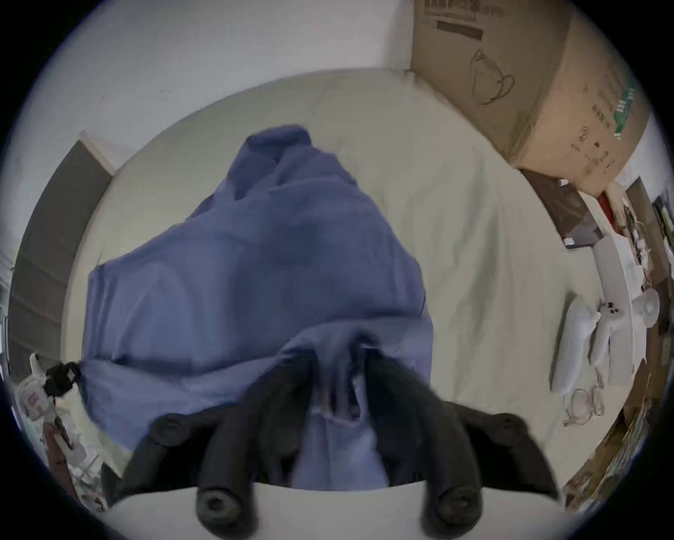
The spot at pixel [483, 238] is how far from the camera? 18.0 cm
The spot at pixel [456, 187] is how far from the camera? 20.7 cm
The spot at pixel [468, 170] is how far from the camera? 21.9 cm
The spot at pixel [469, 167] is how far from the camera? 22.2 cm
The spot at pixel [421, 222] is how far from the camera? 19.1 cm
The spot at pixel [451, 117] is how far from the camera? 28.1 cm
